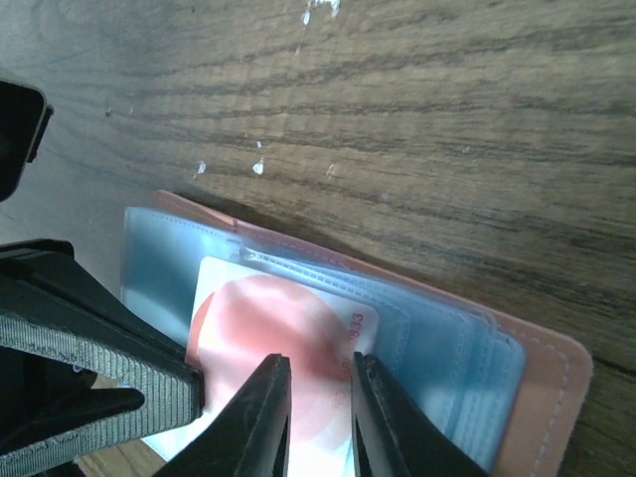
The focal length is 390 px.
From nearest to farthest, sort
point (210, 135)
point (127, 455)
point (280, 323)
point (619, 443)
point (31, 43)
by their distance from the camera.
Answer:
point (619, 443) < point (280, 323) < point (210, 135) < point (127, 455) < point (31, 43)

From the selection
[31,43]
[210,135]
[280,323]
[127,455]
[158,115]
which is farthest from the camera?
[31,43]

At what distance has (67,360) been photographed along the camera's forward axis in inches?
4.27

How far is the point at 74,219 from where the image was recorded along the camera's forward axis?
0.237 metres

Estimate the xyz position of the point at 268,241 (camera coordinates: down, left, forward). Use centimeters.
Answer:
(0.1, 1.5, 12.1)

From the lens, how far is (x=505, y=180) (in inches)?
3.22

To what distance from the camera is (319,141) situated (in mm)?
114

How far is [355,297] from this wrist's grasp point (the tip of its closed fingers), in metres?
0.021

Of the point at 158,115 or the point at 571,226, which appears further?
the point at 158,115

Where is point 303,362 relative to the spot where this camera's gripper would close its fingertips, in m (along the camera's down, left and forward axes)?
(-0.001, 0.005, 0.009)

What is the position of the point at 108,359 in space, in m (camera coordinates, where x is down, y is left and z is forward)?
(0.035, 0.059, 0.110)

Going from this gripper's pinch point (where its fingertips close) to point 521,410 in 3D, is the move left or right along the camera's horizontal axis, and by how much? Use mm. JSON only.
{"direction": "right", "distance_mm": 40}

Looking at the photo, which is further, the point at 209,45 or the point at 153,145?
the point at 153,145

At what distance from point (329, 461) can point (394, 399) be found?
0.046m

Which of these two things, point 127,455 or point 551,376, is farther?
point 127,455

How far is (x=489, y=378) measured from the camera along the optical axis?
8.0cm

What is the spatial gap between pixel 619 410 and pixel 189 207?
140 millimetres

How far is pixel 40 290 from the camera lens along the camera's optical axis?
0.117m

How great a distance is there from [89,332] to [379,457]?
0.292 feet

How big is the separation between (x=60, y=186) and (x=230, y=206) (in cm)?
17.8

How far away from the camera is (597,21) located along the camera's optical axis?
71 mm

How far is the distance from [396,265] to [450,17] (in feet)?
0.196

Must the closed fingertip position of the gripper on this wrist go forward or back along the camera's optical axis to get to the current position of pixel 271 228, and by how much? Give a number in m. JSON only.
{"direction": "forward", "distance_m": 0.032}

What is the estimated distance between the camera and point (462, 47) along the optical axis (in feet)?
0.286

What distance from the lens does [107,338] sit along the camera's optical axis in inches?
4.40

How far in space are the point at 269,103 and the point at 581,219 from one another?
0.094m

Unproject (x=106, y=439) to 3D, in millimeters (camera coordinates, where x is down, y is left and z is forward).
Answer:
(60, 62, 114)
